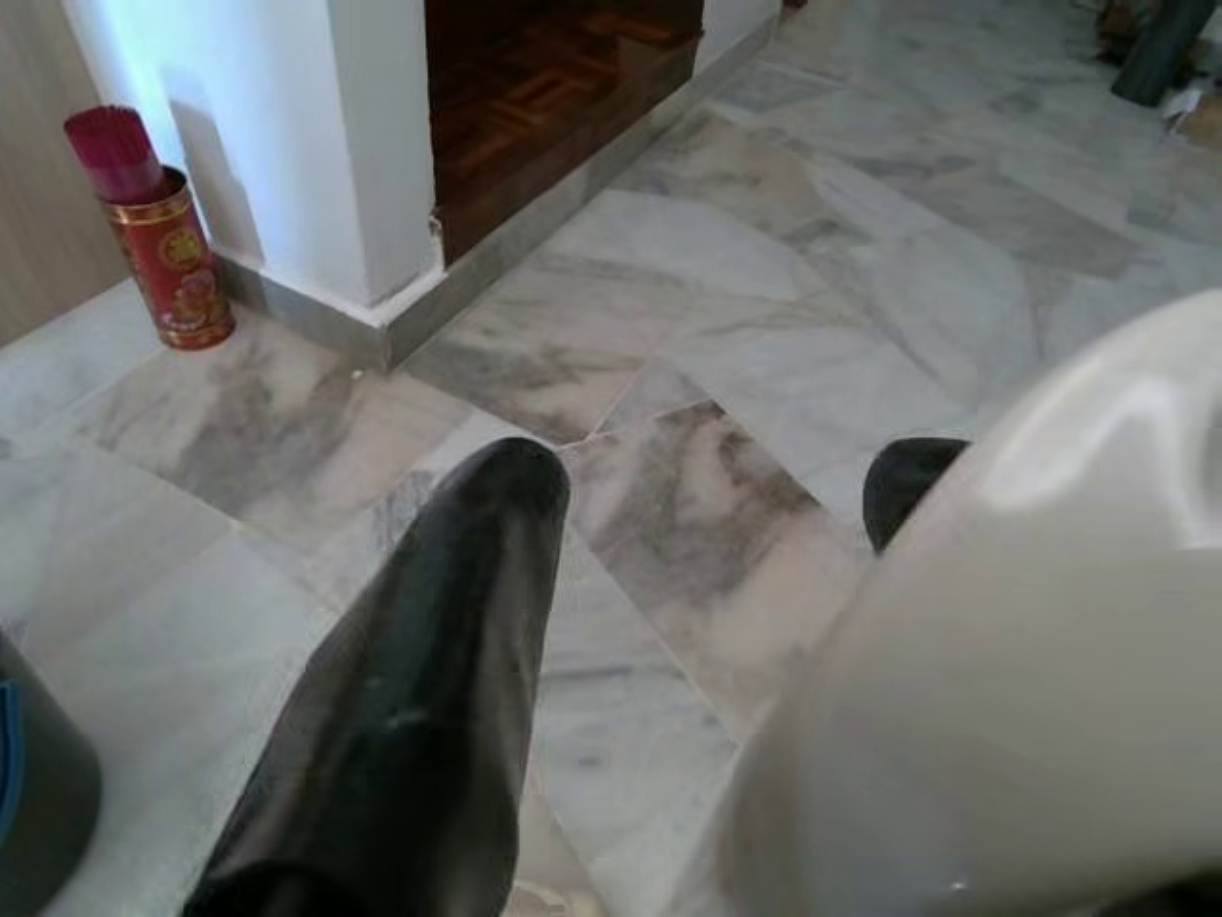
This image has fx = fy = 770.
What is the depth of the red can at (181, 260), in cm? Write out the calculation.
Actual size ≈ 9.7 cm
Edge pixels: (137, 280), (209, 248)
Apparent size = √((209 − 137)² + (280 − 248)²) = 79 px
Depth = focal length × actual size / apparent size = 770 × 9.7 / 79 = 94.5 cm
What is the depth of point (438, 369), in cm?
112.0
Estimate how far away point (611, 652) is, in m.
0.869
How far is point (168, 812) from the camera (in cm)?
72.1
